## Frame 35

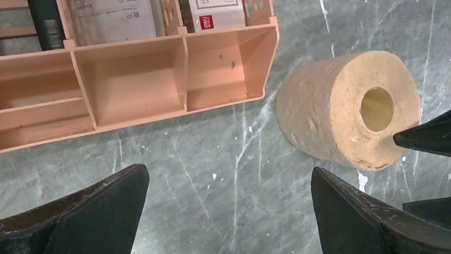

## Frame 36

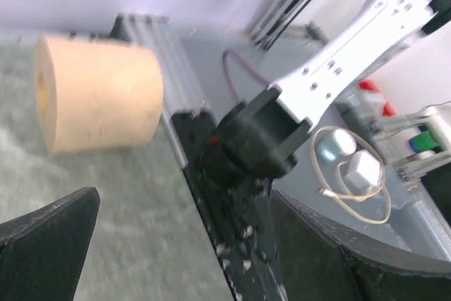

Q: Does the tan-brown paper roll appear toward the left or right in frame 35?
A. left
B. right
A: B.
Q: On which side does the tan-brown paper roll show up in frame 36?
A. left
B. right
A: A.
